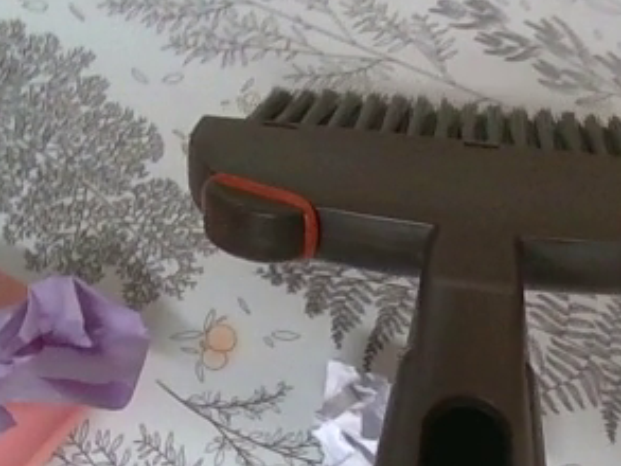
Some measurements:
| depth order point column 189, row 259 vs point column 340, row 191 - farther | point column 189, row 259 |
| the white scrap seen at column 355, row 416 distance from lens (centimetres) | 24.5 |
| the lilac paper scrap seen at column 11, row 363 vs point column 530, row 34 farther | point column 530, row 34 |
